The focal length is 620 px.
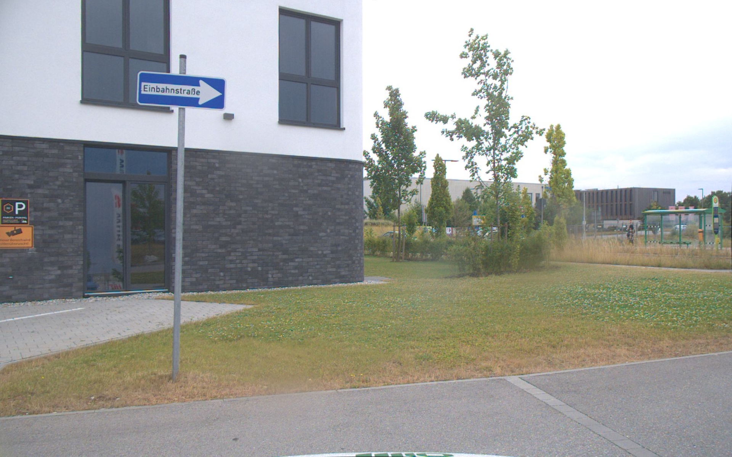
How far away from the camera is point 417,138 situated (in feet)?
82.3

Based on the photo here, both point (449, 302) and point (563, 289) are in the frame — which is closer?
point (449, 302)

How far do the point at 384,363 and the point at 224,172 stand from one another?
806 centimetres

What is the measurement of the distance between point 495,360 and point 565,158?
24211mm

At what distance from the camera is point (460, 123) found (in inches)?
707

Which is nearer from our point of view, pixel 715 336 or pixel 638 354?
pixel 638 354

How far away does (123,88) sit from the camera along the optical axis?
496 inches

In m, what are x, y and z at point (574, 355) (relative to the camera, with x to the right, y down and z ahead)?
(2.27, 1.40, 6.90)

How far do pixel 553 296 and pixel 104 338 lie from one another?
751 centimetres

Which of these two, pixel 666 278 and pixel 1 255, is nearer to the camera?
pixel 1 255

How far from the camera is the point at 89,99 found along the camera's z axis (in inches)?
478

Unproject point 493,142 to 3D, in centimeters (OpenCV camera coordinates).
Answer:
(354, -229, 1791)

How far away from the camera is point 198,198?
13029 mm

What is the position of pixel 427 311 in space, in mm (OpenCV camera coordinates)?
(895, 1322, 9878)

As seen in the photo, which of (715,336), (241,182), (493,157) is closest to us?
(715,336)

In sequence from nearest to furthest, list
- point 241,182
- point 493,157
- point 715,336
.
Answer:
point 715,336 → point 241,182 → point 493,157

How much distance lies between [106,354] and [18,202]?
5617 mm

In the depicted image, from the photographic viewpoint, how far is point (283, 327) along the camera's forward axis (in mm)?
8608

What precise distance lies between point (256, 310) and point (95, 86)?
5.69 m

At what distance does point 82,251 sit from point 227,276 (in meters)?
2.92

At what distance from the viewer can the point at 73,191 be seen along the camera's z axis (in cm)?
1168

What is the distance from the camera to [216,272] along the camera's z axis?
43.3 feet

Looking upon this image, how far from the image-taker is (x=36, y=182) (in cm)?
1133
